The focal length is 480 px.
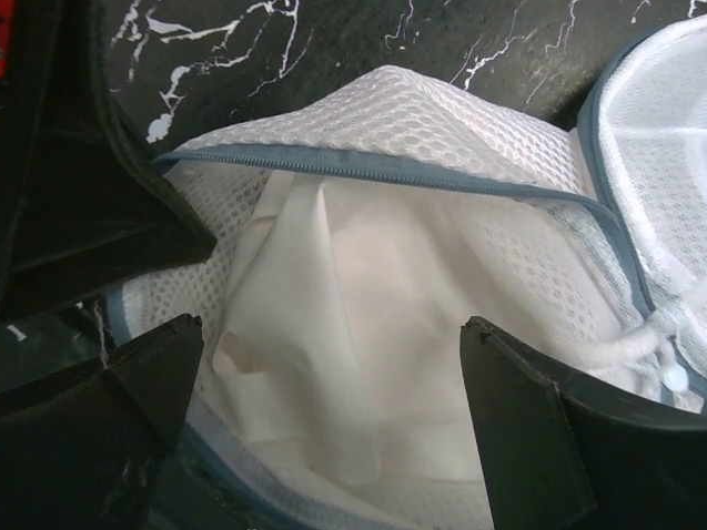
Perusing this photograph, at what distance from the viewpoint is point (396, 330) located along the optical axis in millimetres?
166

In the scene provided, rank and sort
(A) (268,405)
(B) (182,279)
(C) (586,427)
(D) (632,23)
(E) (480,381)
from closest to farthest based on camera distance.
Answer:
1. (C) (586,427)
2. (E) (480,381)
3. (A) (268,405)
4. (B) (182,279)
5. (D) (632,23)

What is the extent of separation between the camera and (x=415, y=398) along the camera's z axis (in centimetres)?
16.5

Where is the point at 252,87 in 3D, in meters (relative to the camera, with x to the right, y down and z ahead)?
(-0.046, -0.081, 0.219)

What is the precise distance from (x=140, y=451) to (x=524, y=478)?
0.267 feet

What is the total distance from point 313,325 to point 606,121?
12.5cm

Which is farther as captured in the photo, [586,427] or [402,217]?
[402,217]

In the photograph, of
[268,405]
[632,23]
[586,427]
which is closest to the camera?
[586,427]

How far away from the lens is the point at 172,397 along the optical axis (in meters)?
0.123

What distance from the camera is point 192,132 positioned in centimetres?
22.1

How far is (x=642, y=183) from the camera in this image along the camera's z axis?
0.164 meters

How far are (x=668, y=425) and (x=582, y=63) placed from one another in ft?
0.650

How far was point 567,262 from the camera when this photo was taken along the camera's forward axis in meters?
0.151

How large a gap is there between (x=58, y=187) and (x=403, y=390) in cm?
12.0

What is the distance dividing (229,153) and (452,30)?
13.6cm

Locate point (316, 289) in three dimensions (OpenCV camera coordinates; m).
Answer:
(-0.010, 0.007, 0.135)

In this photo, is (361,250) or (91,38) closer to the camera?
(91,38)

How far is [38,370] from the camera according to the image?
0.756 ft

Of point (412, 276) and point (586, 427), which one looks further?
point (412, 276)

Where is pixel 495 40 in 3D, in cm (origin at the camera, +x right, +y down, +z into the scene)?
(6.3, -10.0, 21.3)

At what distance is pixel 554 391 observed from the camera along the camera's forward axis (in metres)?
0.083

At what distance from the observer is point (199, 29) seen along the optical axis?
22.0 cm

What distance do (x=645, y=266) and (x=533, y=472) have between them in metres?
0.095
